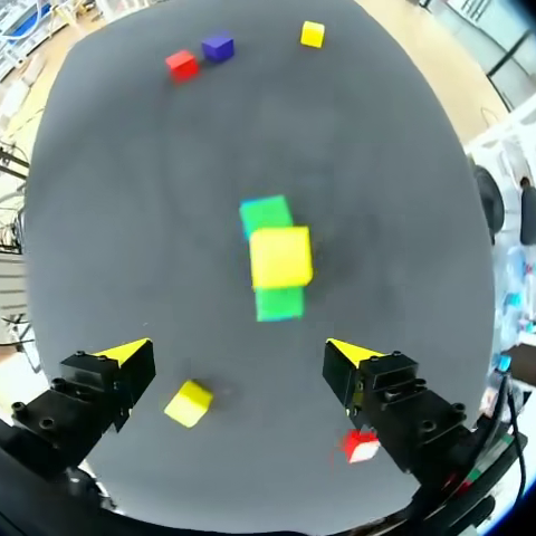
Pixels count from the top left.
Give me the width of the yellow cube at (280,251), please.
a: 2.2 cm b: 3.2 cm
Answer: b
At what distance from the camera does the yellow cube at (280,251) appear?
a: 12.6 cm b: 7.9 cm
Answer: a
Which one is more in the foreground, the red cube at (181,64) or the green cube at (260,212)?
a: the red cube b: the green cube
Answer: b
